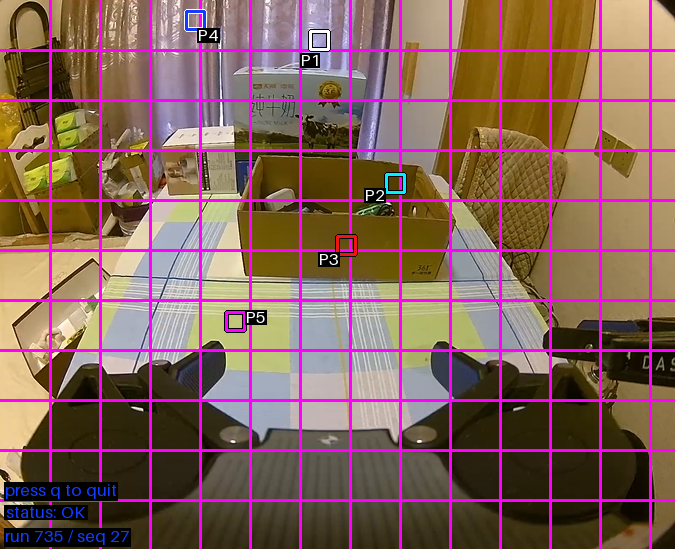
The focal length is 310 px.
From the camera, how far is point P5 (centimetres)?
about 44.9 centimetres

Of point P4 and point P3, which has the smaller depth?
point P3

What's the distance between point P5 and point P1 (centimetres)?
about 144.5 centimetres

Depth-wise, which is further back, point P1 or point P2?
point P1

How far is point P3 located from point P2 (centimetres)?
about 23.9 centimetres

